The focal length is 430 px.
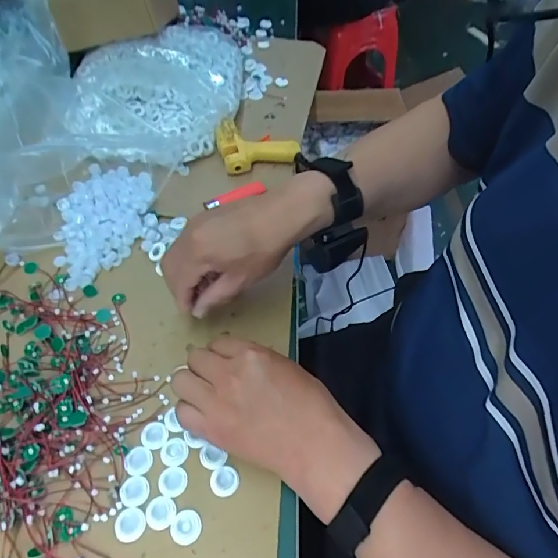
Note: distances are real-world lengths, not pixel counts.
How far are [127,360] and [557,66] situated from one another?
42.7 cm

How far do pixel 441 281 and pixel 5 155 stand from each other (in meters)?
0.497

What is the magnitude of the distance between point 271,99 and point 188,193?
26.0 cm

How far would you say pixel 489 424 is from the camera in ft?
0.979

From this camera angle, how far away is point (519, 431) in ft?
0.902

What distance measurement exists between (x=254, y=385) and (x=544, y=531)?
0.684 feet

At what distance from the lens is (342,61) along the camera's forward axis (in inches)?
60.81

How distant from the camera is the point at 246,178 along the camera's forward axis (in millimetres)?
579

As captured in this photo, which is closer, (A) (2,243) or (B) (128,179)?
(A) (2,243)

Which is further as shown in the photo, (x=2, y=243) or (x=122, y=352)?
(x=2, y=243)

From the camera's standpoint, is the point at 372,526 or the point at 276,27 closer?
the point at 372,526

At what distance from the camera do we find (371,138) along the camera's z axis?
0.429m

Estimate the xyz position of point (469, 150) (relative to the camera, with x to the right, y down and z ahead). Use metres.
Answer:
(0.180, -0.121, 0.405)

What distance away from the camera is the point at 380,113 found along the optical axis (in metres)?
1.287

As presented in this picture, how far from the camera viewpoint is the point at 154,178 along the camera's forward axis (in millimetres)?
541

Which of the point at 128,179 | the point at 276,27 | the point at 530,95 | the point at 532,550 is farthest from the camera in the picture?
the point at 276,27

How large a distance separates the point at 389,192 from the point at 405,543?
1.007 ft

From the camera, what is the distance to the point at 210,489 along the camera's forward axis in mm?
349

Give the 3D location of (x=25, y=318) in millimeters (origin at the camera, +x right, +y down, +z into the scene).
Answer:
(-262, 41, 444)

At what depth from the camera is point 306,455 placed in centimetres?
31.9

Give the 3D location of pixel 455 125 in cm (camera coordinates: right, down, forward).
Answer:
(17.8, -15.4, 43.0)

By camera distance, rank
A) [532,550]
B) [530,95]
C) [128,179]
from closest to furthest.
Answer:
[532,550]
[530,95]
[128,179]

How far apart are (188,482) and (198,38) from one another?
68.1 centimetres
